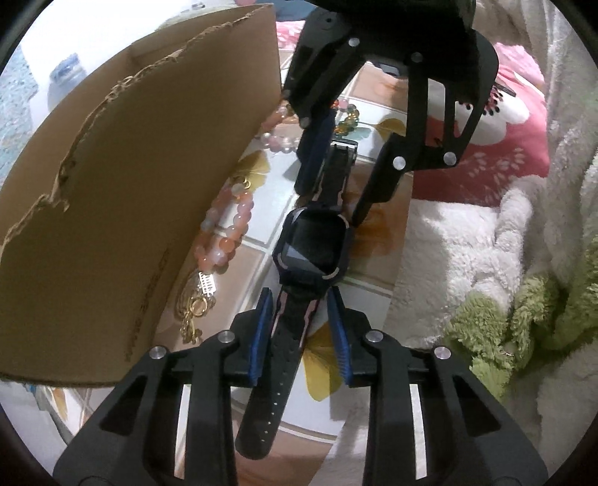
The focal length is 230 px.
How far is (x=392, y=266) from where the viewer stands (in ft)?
0.501

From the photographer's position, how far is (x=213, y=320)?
144mm

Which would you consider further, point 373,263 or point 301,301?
point 373,263

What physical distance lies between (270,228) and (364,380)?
0.415ft

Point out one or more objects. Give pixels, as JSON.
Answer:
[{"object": "tiled table", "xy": [262, 176]}, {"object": "smartwatch", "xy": [312, 245]}, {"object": "cardboard box", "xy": [131, 209]}, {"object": "peach bead bracelet", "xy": [224, 239]}, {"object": "gold pendant", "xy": [196, 303]}]

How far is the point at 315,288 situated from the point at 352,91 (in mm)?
245

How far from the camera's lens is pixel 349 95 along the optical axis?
0.773 feet

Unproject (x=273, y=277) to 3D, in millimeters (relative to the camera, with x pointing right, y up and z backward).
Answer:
(-18, -26, -153)

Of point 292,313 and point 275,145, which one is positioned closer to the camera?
point 292,313

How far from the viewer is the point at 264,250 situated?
0.163m

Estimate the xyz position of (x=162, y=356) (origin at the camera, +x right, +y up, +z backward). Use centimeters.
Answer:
(-5.1, -4.3, -6.5)

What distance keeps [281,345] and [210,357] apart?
5.6 centimetres

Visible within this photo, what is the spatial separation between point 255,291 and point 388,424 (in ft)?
0.401

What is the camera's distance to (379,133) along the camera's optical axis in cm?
20.7

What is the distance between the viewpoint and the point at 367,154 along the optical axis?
0.195 meters

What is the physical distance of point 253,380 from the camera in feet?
0.213

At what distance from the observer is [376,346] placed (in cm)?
7.3

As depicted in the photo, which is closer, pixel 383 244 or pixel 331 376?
pixel 331 376
